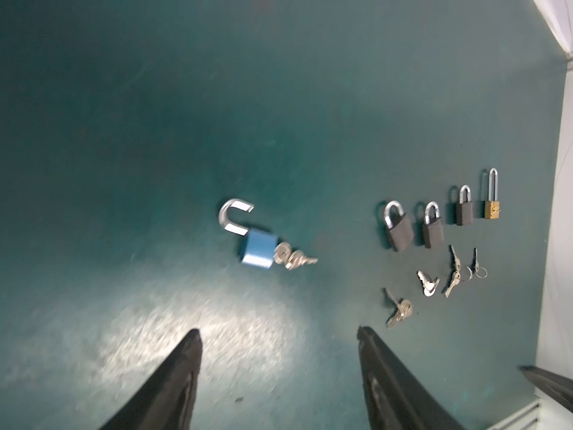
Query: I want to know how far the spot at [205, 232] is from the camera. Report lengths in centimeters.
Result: 17.1 centimeters
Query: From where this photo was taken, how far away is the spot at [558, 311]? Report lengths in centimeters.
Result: 56.2 centimeters
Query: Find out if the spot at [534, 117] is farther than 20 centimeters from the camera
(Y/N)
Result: Y
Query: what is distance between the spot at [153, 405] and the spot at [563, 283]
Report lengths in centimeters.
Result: 82.2 centimeters
